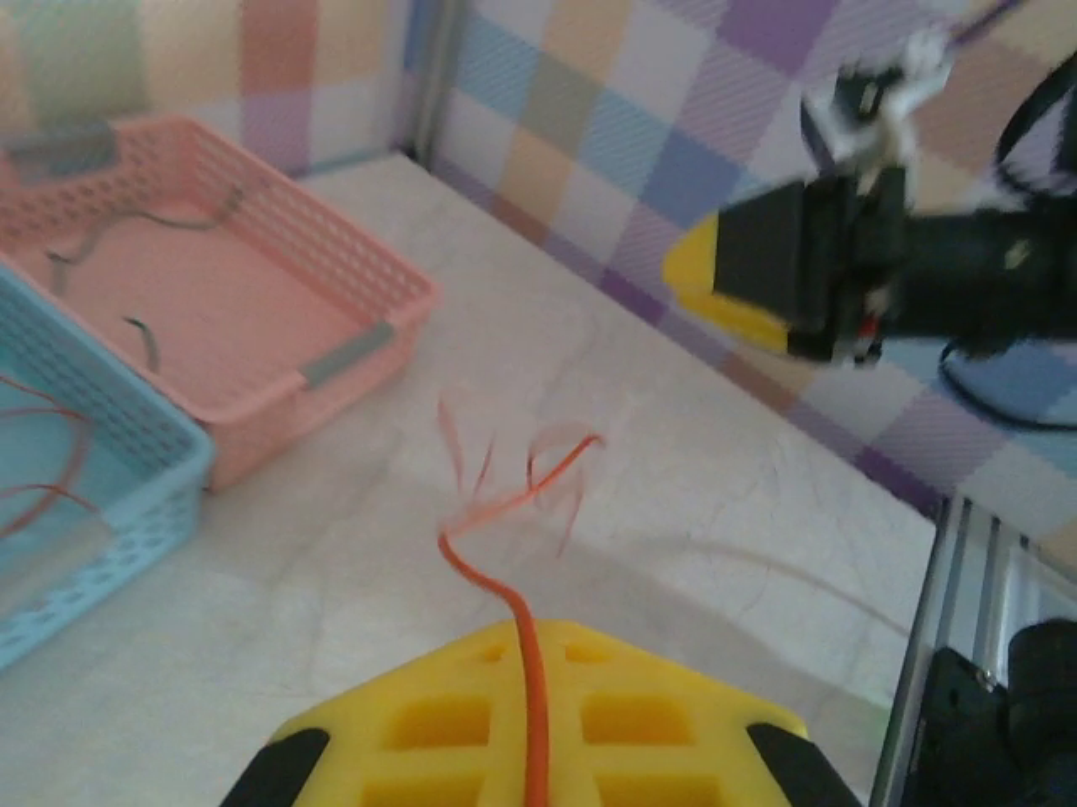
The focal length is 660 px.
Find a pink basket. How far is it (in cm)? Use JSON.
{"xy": [266, 318], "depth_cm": 53.0}
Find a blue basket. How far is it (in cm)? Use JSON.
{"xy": [143, 432], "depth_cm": 37.3}
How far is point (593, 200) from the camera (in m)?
0.758
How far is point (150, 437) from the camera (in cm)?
37.1
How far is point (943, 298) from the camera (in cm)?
26.2
